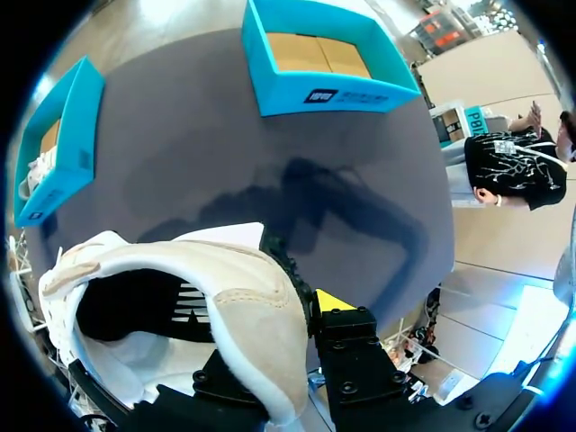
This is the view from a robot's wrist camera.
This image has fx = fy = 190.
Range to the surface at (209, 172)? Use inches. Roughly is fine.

12 inches

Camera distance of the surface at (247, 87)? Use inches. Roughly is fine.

13 inches

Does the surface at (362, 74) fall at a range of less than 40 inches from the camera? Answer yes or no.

yes

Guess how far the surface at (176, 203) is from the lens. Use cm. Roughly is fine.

29 centimetres

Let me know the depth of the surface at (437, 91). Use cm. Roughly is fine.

134 centimetres

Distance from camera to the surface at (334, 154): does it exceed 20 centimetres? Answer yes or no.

yes

